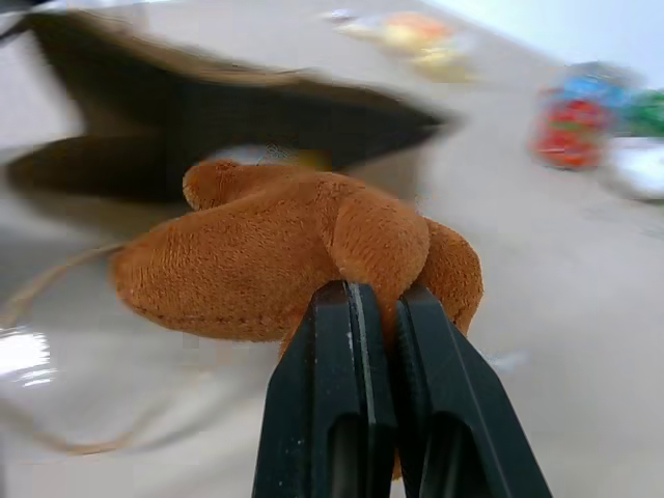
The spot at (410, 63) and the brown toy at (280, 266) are 53 cm apart.
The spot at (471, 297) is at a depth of 10 cm.
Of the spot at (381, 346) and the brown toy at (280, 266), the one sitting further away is the brown toy at (280, 266).
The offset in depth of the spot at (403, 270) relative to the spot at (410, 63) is -47 cm.
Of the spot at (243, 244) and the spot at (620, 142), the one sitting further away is the spot at (620, 142).
